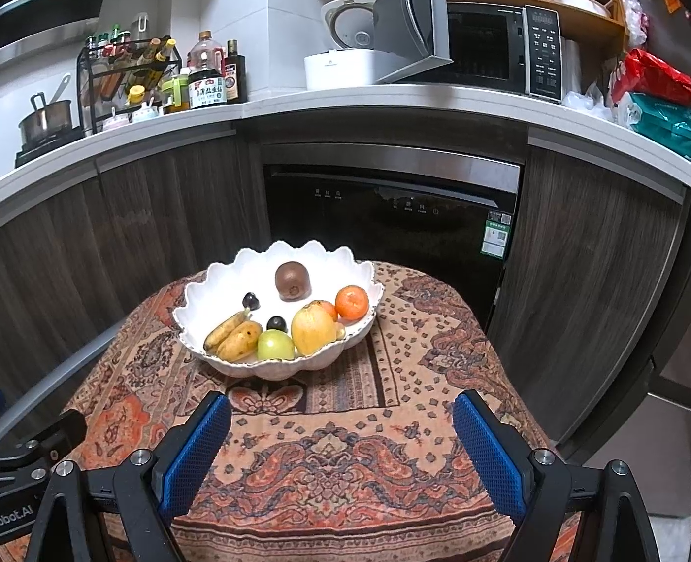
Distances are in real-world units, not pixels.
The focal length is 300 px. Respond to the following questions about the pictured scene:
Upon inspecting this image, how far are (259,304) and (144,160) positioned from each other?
1.319 ft

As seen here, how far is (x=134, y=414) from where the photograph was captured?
0.283 m

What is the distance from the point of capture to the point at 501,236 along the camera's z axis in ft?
1.613

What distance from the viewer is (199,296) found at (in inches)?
16.64

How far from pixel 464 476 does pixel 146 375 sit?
412 millimetres

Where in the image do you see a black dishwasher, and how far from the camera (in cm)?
[386, 215], 60.8 cm

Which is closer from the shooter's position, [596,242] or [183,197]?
[596,242]

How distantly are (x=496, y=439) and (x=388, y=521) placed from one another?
7.80 inches

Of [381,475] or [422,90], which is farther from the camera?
[422,90]

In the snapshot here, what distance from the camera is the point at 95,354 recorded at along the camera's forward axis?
47.3cm

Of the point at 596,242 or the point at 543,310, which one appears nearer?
the point at 596,242

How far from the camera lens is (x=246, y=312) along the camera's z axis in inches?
16.94

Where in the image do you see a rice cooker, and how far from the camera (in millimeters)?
[345, 62], 703 millimeters

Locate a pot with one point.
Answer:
[43,122]

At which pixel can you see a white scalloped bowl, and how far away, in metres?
(208, 284), 0.446 metres

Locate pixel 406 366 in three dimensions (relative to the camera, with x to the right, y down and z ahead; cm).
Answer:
(7.6, 10.5, 36.1)

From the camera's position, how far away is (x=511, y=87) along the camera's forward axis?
516mm

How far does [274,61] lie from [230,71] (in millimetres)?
135

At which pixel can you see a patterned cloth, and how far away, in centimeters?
[337, 462], 25.3 centimeters

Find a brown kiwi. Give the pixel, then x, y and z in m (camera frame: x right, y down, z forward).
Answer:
(292, 279), at (-0.081, -0.002, 0.459)

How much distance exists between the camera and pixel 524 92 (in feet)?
1.651

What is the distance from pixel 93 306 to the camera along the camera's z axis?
0.462m

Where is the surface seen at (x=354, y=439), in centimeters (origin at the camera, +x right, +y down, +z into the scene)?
(0.9, 15.8, 27.6)
